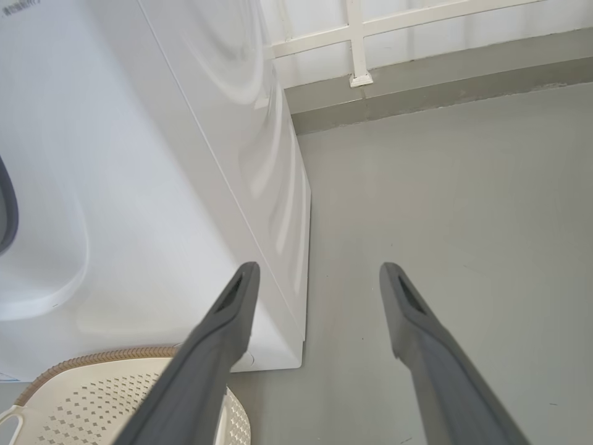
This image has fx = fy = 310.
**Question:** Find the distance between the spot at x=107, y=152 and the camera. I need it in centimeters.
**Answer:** roughly 19.2 centimeters

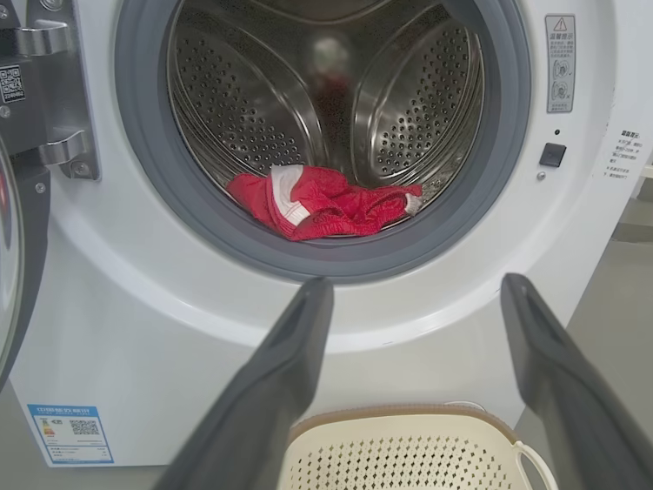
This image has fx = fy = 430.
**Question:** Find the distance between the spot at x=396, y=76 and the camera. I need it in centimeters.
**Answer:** roughly 63.0 centimeters

